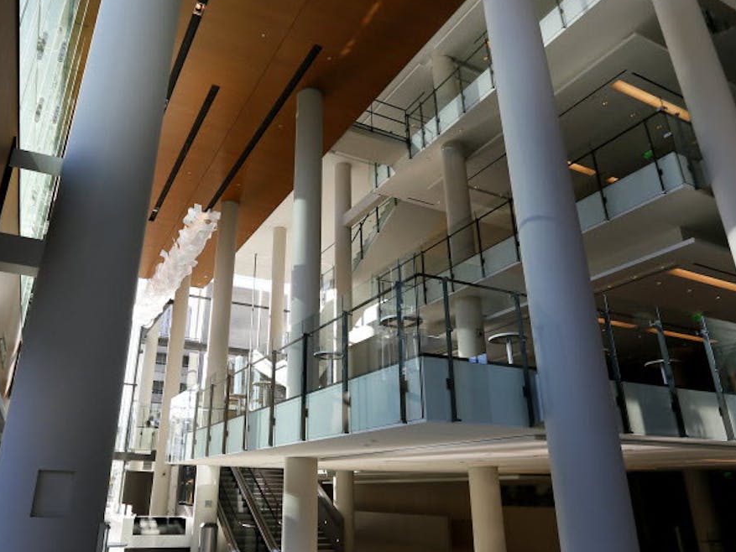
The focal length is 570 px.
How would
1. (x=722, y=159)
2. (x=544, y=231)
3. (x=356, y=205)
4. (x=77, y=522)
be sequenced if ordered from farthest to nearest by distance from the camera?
1. (x=356, y=205)
2. (x=722, y=159)
3. (x=544, y=231)
4. (x=77, y=522)

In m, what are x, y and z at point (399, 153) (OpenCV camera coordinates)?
(0.94, -3.82, 18.01)

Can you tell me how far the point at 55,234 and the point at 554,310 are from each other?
425 cm

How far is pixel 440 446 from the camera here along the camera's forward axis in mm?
7411

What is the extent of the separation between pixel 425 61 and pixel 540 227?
1175 cm

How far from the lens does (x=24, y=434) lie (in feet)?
8.25

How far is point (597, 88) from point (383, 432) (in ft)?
30.5

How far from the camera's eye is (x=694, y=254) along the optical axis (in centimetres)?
980

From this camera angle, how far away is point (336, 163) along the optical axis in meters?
18.4

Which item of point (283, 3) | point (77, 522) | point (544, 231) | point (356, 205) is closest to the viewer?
point (77, 522)

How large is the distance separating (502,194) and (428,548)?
36.6ft

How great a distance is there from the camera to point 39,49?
192 inches

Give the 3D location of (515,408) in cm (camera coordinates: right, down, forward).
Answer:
(152, 139, 601)

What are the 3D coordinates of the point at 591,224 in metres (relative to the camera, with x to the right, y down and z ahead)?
(3.80, -0.87, 10.12)

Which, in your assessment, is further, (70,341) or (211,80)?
(211,80)

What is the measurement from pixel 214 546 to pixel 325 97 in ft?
35.6

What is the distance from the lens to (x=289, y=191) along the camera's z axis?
51.9 ft

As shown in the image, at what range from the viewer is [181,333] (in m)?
19.0

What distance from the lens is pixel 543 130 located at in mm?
6066

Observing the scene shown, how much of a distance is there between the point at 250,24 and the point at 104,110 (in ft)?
26.3

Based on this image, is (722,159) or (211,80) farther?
(211,80)

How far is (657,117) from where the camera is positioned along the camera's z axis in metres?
9.83

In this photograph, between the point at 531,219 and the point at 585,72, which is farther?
the point at 585,72
